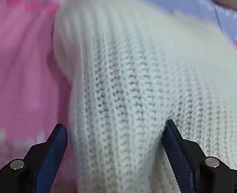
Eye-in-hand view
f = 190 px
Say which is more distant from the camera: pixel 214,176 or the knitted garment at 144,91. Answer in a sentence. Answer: That would be the knitted garment at 144,91.
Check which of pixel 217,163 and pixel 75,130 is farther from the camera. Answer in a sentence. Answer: Pixel 75,130, it's more distant.
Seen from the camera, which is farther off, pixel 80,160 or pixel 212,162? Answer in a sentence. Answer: I'd go with pixel 80,160.
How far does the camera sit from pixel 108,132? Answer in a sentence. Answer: It's 108 mm away.
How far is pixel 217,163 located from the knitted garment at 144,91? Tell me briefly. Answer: Straight line: 61 mm.
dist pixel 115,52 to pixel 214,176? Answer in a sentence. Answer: The distance is about 94 mm.
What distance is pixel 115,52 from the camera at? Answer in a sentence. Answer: It's 125 mm away.
